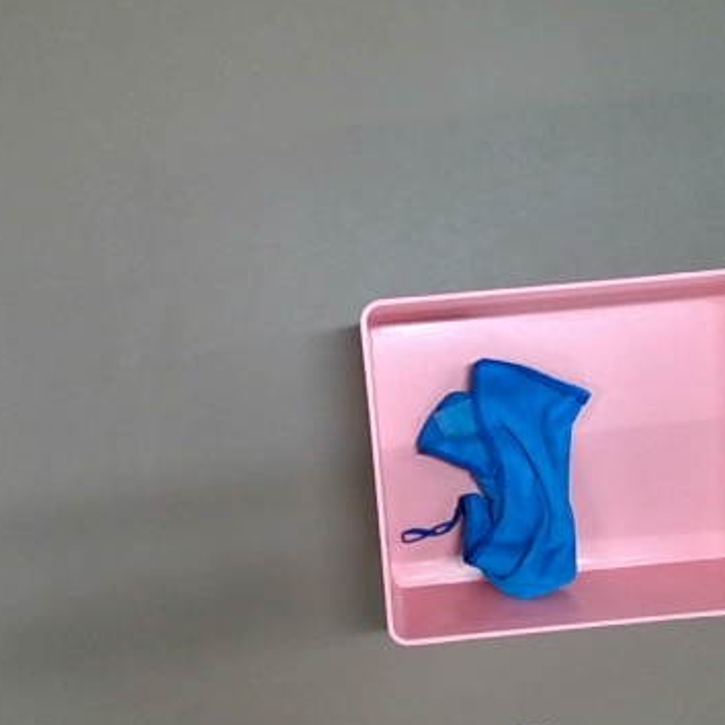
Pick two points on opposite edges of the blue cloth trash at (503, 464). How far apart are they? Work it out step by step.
Actual span ~ 16.6 cm
Opposite edges: (487, 576), (518, 365)
Apparent span = sqrt((518 - 487)**2 + (576 - 365)**2) = 213 px
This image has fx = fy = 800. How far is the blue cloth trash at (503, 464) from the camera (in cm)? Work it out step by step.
Distance from the camera = focal length * actual span / apparent span = 800 * 16.6 / 213 = 62.3 cm
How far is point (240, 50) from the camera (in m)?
0.598
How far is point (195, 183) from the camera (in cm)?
61.3
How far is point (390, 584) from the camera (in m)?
0.581
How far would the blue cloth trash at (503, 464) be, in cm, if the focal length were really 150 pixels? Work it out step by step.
Distance from the camera = focal length * actual span / apparent span = 150 * 16.6 / 213 = 11.7 cm
